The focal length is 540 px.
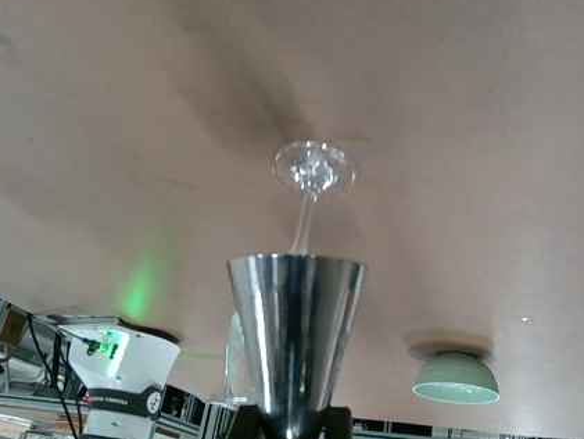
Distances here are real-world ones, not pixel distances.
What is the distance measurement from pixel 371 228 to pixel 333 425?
382 mm

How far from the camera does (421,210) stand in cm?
47.2

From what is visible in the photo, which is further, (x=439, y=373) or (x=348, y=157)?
(x=439, y=373)

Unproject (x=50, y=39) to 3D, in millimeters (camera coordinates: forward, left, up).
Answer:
(367, 157, 116)

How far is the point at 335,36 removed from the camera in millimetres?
322

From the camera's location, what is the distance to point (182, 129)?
42.9 centimetres

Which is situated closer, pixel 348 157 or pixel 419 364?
pixel 348 157

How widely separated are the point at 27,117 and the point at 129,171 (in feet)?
0.298

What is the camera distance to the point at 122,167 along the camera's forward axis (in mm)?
492

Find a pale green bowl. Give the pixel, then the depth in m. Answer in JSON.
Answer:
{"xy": [457, 378], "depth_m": 0.778}

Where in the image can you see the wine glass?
(315, 168)

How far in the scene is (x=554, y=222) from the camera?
45.3 centimetres

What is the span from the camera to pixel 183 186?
50.6 centimetres

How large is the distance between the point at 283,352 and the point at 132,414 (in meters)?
0.869

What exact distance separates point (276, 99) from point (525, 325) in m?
0.485

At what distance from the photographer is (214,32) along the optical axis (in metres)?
0.336

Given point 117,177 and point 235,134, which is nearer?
point 235,134

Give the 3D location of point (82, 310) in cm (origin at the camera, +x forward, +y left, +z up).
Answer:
(92.5, 35.4, -15.5)

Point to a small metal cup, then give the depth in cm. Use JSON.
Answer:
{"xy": [296, 324], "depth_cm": 13.7}

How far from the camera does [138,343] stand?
37.47 inches
